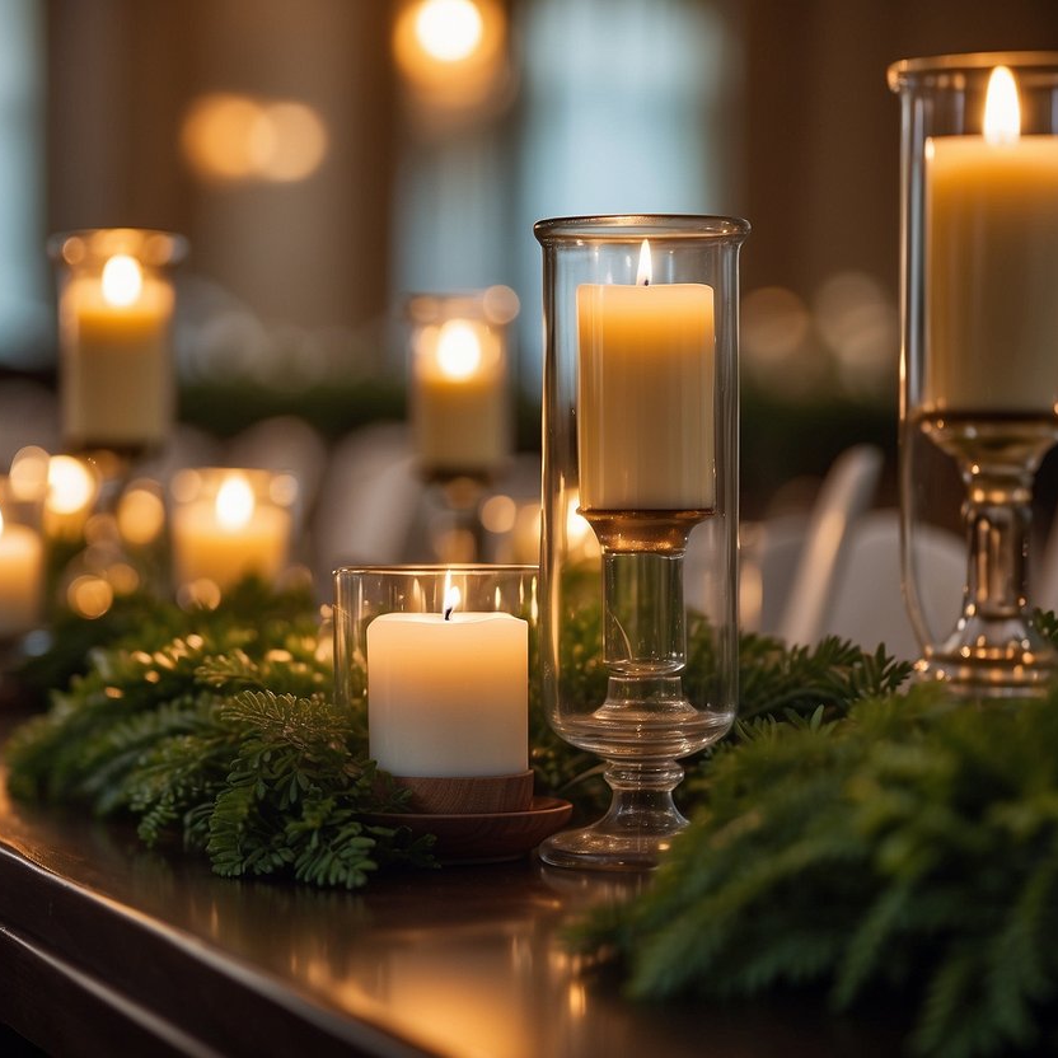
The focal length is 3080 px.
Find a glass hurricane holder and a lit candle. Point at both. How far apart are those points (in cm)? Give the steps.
Glass hurricane holder: at (636, 508), depth ≈ 144.2 cm
Lit candle: at (997, 265), depth ≈ 136.4 cm
Gap across the image ≈ 18.6 cm
Depth gap = 144.2 - 136.4 = 7.8 cm
Total distance = √(gap across the image² + depth gap²) = √(18.6² + 7.8²) = 20.2 cm
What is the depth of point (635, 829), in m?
1.444
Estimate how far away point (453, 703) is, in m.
1.453
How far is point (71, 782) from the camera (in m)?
1.652
